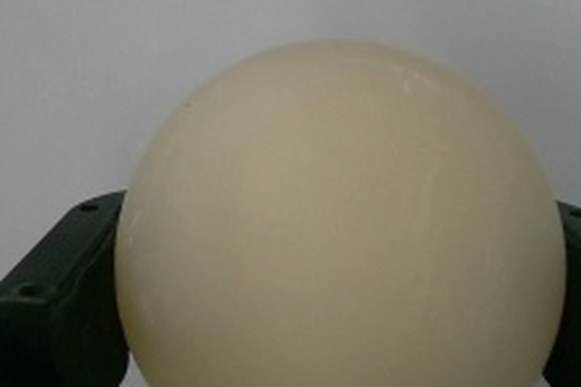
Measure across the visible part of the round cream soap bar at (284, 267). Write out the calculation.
Real span ≈ 6.1 cm
Edge pixels: (118, 267), (564, 267)
Apparent span = 564 - 118 = 446 px
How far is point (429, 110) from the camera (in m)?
0.072
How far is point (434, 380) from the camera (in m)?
0.067
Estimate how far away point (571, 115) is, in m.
0.124
